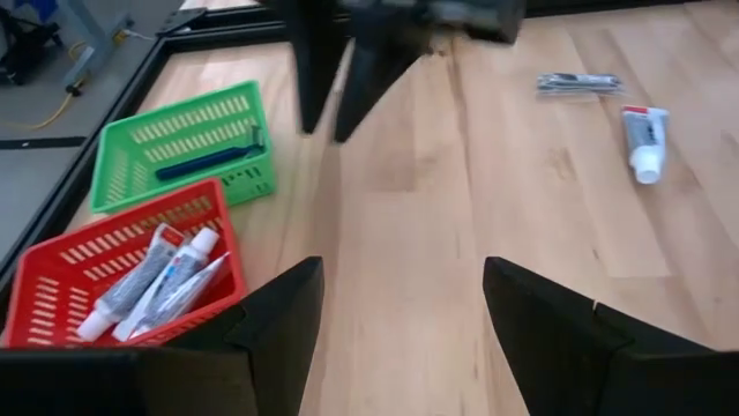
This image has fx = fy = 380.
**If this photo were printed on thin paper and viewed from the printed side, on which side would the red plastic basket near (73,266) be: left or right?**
left

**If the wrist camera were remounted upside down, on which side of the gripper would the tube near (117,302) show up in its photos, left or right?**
right

